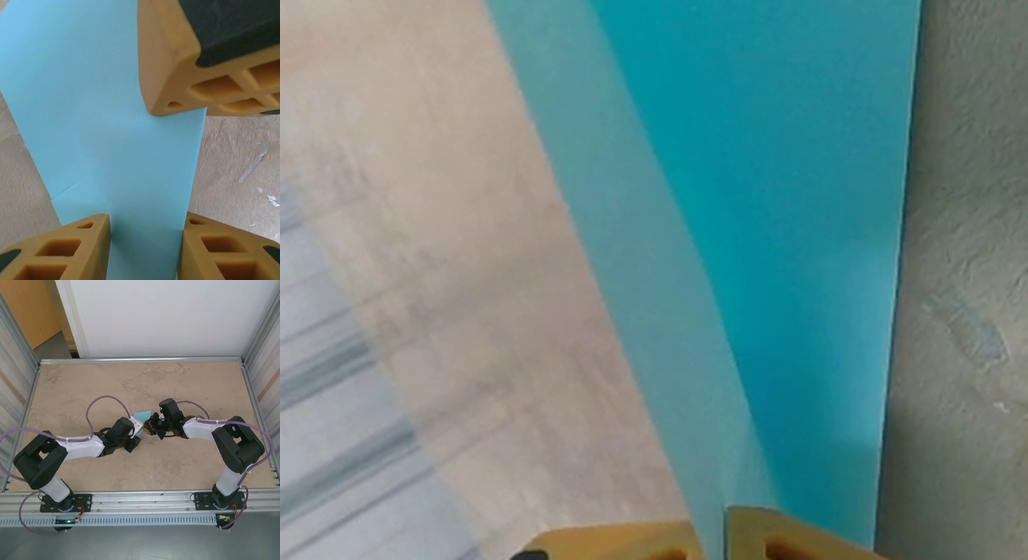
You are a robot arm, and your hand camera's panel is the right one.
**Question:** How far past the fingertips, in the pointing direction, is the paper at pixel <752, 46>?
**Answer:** 6.4 centimetres

